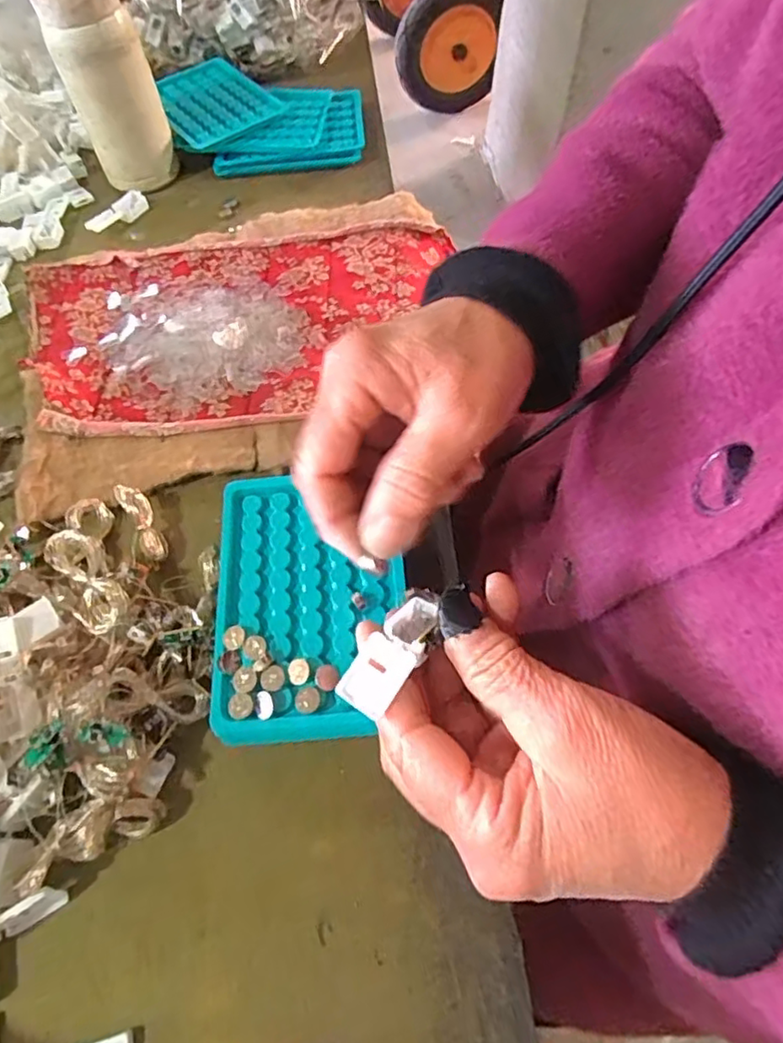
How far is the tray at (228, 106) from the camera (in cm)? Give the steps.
Edges: (175, 142), (280, 100)
Physical size ≈ 10.5 cm
Size in the image = √((280 − 175)² + (142 − 100)²) = 113 px
Focal length ≈ 610 px
Distance = focal length × physical size ÷ size in the image = 610 × 10.5 ÷ 113 = 56.7 cm
